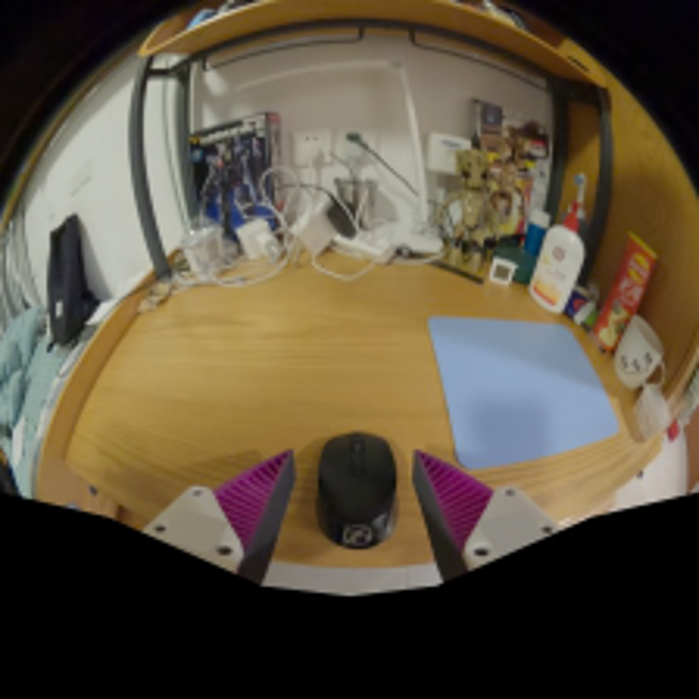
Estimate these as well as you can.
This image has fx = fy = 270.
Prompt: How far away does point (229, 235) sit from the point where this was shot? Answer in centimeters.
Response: 53.6 cm

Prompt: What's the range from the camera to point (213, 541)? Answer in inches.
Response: 2.5 in

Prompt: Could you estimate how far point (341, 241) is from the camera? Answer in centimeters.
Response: 49.2 cm

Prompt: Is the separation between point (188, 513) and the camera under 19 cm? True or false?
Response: true

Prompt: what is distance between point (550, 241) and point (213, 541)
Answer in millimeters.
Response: 510 mm

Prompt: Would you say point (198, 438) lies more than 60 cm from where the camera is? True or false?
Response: false

